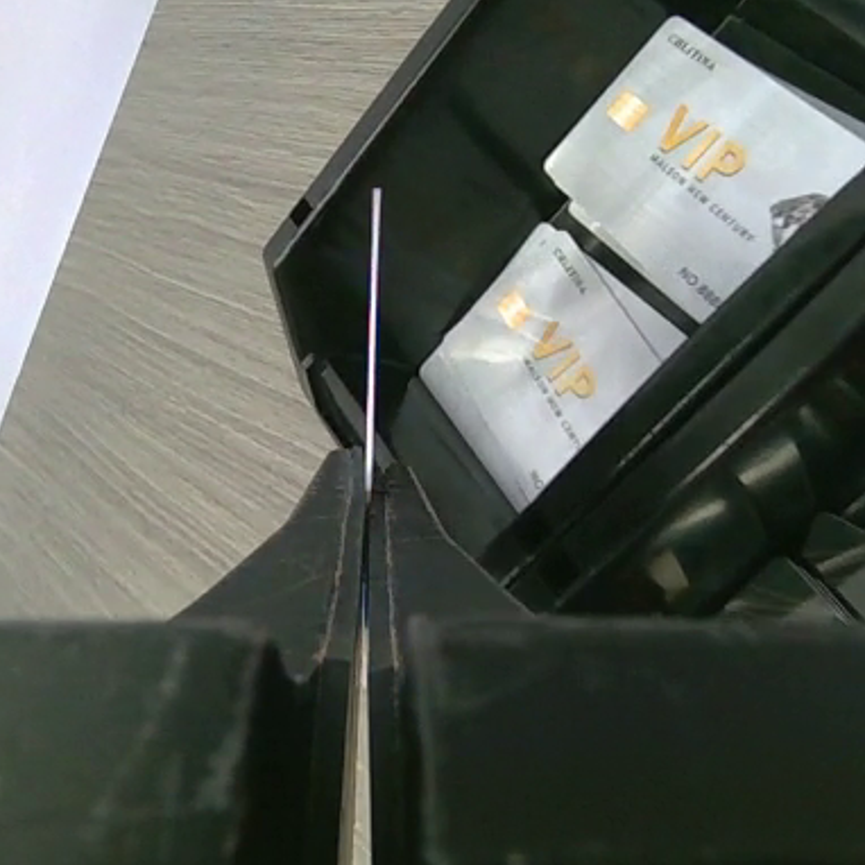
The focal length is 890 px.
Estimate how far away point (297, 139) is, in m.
0.370
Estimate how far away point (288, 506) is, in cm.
32.6
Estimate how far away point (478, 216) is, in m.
0.258
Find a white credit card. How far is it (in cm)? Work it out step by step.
Pixel: (700, 161)
Edge pixels: (623, 256), (775, 82)
Span in pixels = √((775 − 623)² + (256 − 82)²) = 231 px
Actual span ≈ 5.5 cm
Depth = focal length × actual span / span in pixels = 890 × 5.5 / 231 = 21.2 cm
